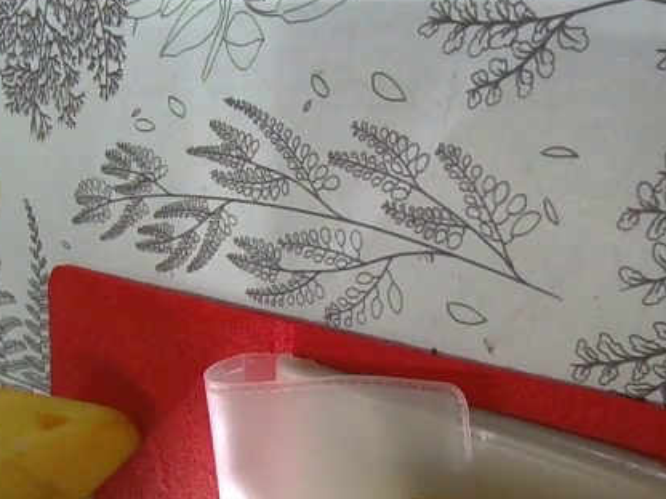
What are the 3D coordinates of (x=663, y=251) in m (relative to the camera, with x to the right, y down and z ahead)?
(0.042, 0.000, 0.076)

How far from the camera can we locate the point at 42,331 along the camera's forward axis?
0.163 meters

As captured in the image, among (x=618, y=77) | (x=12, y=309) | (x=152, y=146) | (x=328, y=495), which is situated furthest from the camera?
(x=12, y=309)

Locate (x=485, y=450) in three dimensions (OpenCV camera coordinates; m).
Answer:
(0.022, 0.029, 0.087)

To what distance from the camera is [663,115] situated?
7.5 cm

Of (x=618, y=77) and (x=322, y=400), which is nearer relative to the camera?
(x=618, y=77)

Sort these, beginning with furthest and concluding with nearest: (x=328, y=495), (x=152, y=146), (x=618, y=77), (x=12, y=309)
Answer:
1. (x=12, y=309)
2. (x=152, y=146)
3. (x=328, y=495)
4. (x=618, y=77)

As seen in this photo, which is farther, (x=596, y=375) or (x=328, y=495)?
(x=328, y=495)

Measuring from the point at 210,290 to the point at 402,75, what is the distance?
5.7 cm

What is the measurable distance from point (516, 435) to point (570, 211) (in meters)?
0.032

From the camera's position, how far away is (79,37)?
143 millimetres

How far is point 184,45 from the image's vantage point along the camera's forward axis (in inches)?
4.89

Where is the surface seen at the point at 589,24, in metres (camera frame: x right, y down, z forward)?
(0.033, -0.029, 0.080)

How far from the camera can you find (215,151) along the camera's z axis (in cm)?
12.2

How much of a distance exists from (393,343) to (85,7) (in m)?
0.098

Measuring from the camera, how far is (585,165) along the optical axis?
82 millimetres

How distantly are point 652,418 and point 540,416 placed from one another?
0.051ft

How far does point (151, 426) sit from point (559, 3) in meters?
0.115

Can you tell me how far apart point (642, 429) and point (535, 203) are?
0.034m

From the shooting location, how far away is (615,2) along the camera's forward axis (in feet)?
0.256

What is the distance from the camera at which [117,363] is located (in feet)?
0.473

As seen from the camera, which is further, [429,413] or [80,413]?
[80,413]

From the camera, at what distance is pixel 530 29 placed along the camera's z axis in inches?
3.34
